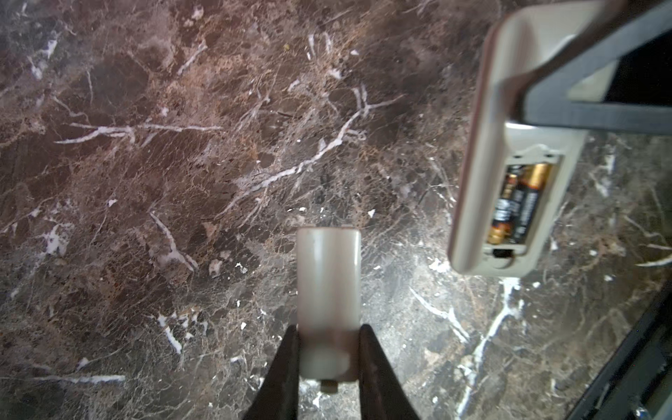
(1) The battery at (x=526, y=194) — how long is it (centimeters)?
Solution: roughly 4.2 cm
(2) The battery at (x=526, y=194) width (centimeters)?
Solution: roughly 1.4 cm
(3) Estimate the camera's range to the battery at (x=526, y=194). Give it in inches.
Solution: roughly 4.8 in
